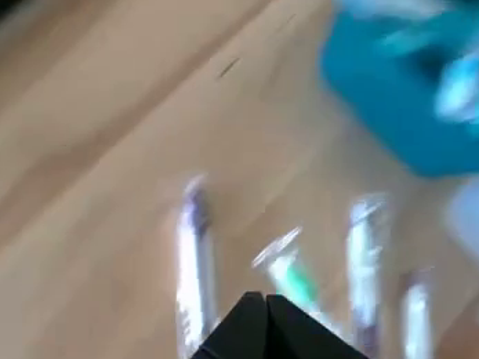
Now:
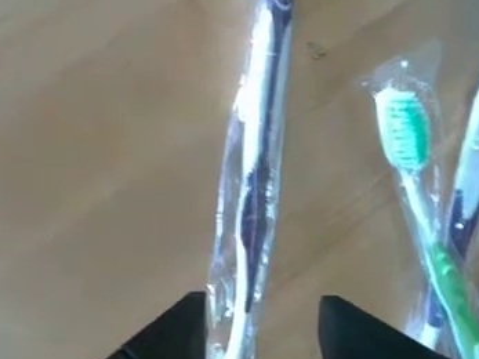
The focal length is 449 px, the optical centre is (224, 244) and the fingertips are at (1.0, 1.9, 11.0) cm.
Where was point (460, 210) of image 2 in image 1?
[361, 322]
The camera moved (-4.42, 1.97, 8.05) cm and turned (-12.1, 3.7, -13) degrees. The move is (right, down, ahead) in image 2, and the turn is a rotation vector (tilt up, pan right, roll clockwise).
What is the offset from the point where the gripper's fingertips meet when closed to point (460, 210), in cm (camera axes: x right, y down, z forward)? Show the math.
Match in image 1: (361, 322)
Lens distortion: small
Without the rotation = (361, 322) rotated by (12.1, -3.7, 13) degrees = (318, 251)
Parallax in x = 318 - 460 = -142 px
Pixels from centre = 318 - 224 = 94 px
Depth = (focal length * move right - pixels from centre * move ahead) / parallax = (449 * (-4.42) - 94 * 8.05) / (-142) = (-1984.58 - 756.7) / (-142) = -2741.28 / (-142) = 19.3 cm
Right of the camera ≈ 10.3 cm
Down from the camera ≈ -1.5 cm
Offset = (right, down, depth) - fingertips = (10.3, -1.5, 19.3) - (1.0, 1.9, 11.0) = (9.3, -3.4, 8.3) cm
If I closed now, would that point be between the fingertips? no
